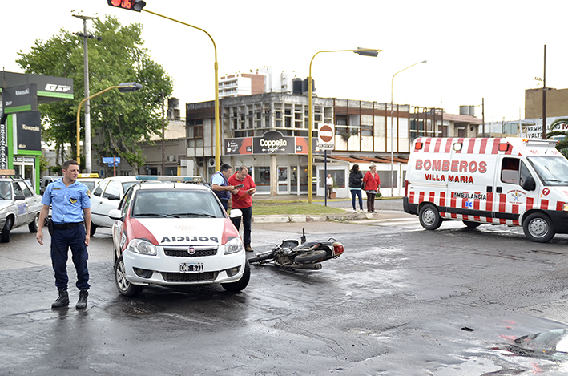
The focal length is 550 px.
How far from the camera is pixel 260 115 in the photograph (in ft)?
145

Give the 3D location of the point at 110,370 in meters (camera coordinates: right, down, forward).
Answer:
(-1.45, 1.53, 4.63)

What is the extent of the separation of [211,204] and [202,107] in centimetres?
4034

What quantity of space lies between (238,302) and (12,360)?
309 centimetres

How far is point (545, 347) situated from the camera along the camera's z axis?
5.59 metres

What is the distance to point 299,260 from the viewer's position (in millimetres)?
9312

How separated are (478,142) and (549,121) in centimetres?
5129

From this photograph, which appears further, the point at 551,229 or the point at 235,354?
the point at 551,229

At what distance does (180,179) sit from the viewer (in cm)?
1202

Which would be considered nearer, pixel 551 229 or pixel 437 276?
pixel 437 276

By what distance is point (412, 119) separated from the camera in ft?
172

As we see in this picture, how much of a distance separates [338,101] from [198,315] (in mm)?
41170

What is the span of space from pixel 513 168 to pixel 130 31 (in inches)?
1800

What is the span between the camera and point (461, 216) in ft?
51.2

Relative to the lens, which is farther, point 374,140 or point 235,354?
point 374,140

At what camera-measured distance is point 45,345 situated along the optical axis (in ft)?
17.4

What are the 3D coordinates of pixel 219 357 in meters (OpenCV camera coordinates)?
(-0.58, 1.54, 5.04)

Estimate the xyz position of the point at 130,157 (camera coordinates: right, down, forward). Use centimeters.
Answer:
(-1402, -279, 5056)

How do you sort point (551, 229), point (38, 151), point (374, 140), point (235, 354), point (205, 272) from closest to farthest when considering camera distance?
1. point (235, 354)
2. point (205, 272)
3. point (551, 229)
4. point (38, 151)
5. point (374, 140)

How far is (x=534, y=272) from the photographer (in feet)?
32.3

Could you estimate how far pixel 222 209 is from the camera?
8.65 meters

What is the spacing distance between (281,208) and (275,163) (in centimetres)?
2271

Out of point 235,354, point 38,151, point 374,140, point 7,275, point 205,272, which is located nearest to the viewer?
point 235,354
